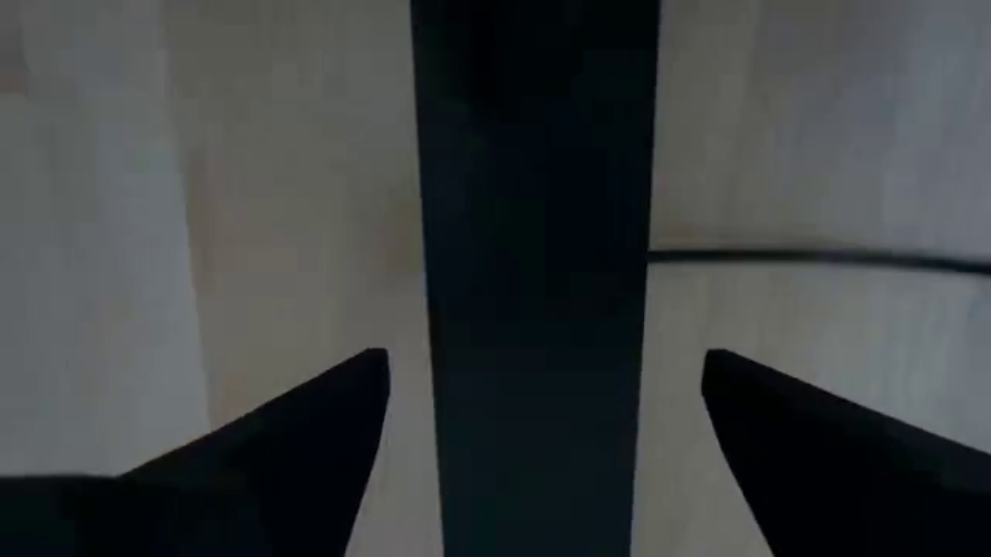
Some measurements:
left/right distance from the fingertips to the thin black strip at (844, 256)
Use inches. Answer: My estimate is 4.2 in right.
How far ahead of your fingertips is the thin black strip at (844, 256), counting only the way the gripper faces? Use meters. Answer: 0.067 m in the pointing direction.
